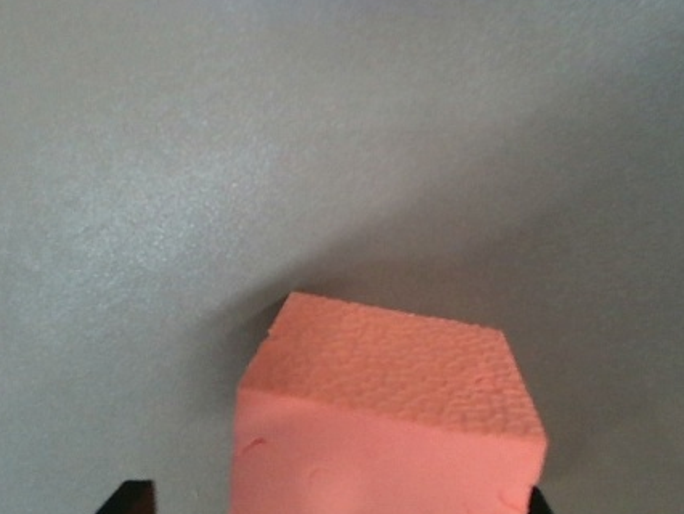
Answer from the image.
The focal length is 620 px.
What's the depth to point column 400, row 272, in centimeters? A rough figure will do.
Approx. 17 centimeters.
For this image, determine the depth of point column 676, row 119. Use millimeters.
Approx. 152 millimeters.
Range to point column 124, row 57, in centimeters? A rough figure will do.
Approx. 16 centimeters.
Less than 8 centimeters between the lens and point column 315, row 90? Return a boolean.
False
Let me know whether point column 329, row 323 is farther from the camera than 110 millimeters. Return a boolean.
True
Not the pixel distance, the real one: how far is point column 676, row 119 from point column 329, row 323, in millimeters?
Approx. 100 millimeters.
